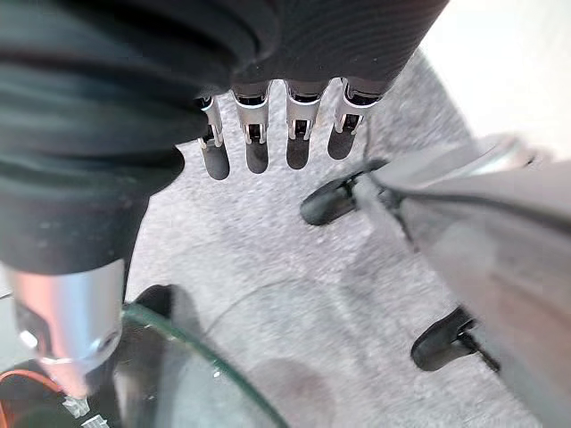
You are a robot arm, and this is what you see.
Q: What's the z-distance of pixel <184, 317> from the camera?
A: Around 26.8 inches.
Q: Checking: how far is pixel <509, 185> from pixel <184, 317>?
A: Around 26.4 inches.
Q: Find the distance between pixel <381, 351> and pixel <216, 307>.
A: Around 15.1 inches.
Q: Given 50 inches, is pixel <216, 307> nearer the camera than that? (Y/N)
A: Y.
Q: Tell me the distance from the viewpoint to pixel <492, 386>.
A: Around 23.8 inches.
Q: Work out how far pixel <308, 316> is from the camera's viewpoint.
A: Around 24.9 inches.
Q: Estimate the camera's range to pixel <381, 351>.
A: Around 24.5 inches.
Q: Please report the distance between the lens and pixel <513, 304>.
A: Around 5.4 inches.
